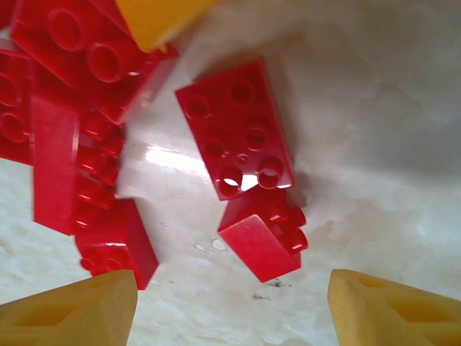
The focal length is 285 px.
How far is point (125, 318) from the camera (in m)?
0.084
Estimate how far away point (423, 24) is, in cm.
9.3
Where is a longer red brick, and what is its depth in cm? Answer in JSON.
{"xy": [238, 137], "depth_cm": 10.2}
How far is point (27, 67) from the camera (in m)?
0.104
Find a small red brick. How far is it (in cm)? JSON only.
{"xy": [263, 241], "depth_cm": 10.9}
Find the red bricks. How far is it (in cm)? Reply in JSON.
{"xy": [86, 108], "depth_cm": 10.3}
